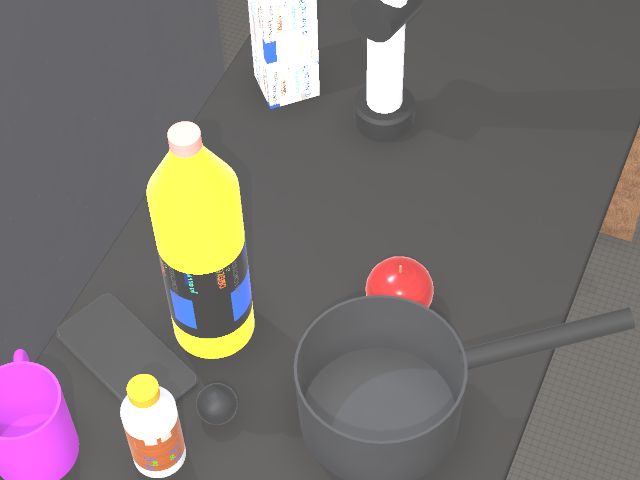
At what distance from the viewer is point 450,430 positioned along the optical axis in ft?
4.13

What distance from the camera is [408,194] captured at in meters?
1.51

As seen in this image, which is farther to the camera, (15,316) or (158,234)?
(15,316)

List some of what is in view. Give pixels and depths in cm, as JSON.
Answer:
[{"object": "pot", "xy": [401, 382], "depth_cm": 135.0}, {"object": "mug", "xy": [28, 412], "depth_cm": 133.2}]

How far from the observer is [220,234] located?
121.7 centimetres

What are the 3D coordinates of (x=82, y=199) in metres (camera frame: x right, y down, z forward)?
(-0.383, -0.065, 2.074)

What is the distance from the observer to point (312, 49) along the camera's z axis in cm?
154.1

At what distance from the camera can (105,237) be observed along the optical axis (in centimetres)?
220.2

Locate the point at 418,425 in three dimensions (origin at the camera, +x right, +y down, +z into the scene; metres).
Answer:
(0.101, 0.190, 1.318)

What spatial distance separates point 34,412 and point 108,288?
6.77 inches

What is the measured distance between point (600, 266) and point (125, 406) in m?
1.29

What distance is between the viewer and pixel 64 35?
1855 mm

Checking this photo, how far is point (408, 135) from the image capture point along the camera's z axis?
156.5 centimetres

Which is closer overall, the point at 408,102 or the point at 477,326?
the point at 477,326

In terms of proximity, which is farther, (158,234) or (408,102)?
(408,102)

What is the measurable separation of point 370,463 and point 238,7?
1.68 meters

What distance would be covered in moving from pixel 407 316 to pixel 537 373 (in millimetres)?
157

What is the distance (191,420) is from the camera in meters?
1.33
